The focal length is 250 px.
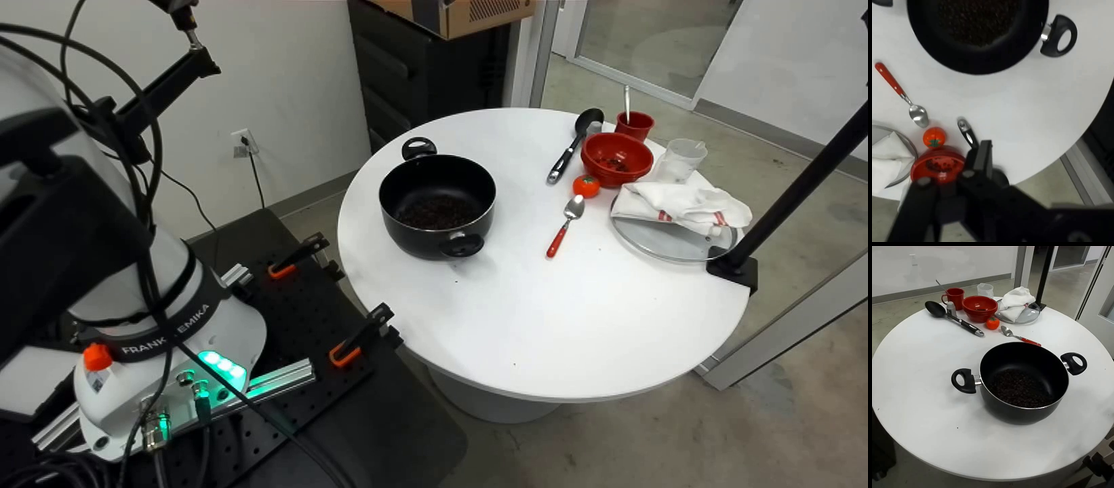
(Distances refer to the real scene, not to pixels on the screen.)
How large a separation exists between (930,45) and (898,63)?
11.4 centimetres

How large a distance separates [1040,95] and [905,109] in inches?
13.90

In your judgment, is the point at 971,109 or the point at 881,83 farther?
the point at 971,109

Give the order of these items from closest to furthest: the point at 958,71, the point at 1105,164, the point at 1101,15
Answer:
the point at 958,71 → the point at 1101,15 → the point at 1105,164

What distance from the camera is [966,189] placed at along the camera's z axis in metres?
0.107

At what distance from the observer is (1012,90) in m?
0.648

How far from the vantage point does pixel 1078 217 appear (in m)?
0.088

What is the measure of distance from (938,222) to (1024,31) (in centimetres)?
48.0

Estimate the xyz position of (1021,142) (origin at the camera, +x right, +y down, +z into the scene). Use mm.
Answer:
(92, 68, 769)

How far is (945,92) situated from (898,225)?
21.79 inches

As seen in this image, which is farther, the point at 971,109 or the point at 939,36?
the point at 971,109

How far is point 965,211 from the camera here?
0.115 meters

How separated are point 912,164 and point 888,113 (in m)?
0.158

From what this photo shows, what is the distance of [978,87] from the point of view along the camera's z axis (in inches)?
24.74

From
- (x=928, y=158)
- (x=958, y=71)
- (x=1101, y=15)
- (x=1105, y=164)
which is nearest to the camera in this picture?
(x=958, y=71)

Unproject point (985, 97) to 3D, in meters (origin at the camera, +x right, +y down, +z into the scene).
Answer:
(-0.020, -0.060, 0.650)

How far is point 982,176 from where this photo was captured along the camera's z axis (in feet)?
0.376

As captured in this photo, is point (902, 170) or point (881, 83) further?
point (902, 170)

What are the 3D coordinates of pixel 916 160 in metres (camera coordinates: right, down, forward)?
(-0.198, 0.104, 0.660)

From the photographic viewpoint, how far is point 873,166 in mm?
639

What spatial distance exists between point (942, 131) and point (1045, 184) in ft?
4.025

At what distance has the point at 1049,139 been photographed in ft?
2.561

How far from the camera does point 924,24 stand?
0.508 meters
